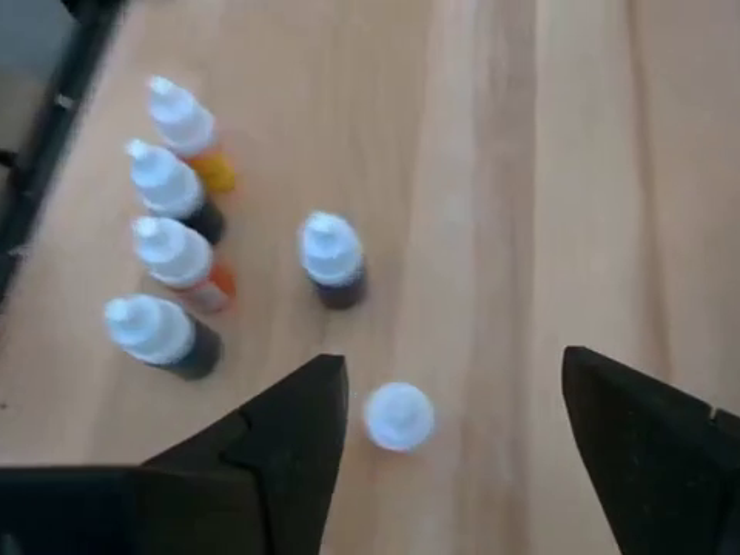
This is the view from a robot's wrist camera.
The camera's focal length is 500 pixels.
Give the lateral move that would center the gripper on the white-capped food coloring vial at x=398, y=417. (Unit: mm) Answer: Left: 13 millimeters.
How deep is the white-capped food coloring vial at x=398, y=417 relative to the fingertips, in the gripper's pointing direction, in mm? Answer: Approx. 6 millimeters.
